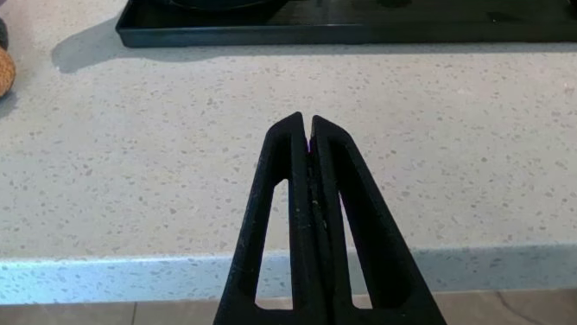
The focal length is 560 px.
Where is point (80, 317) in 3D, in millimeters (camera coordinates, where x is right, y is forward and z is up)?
(-472, 1248, -352)

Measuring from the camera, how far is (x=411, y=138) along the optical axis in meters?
0.358

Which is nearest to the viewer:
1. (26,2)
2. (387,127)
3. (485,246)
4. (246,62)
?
(485,246)

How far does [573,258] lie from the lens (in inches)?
11.96

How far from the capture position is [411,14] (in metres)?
0.445

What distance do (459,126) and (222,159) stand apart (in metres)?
0.152

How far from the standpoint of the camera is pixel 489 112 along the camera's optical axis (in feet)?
1.227

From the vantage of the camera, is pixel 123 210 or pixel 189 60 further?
pixel 189 60

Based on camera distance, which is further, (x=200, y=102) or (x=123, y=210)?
(x=200, y=102)

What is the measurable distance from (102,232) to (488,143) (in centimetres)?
23.7

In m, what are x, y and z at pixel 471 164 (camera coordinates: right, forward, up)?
(0.109, 0.342, -0.001)

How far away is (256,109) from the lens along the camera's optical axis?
37.9cm

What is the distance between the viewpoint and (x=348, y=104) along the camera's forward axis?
0.381m

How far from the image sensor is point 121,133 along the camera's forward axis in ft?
1.197

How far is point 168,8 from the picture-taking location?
459 mm

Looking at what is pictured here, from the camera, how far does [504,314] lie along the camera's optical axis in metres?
1.225

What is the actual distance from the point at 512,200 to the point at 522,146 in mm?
48

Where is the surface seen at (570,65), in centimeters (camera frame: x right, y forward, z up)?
(20.0, 40.8, 6.9)

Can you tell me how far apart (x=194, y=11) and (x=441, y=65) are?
20.0 centimetres

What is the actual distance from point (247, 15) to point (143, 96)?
0.392 ft

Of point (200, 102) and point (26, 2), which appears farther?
point (26, 2)

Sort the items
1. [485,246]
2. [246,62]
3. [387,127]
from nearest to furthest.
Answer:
1. [485,246]
2. [387,127]
3. [246,62]

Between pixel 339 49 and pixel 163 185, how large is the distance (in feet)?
0.580
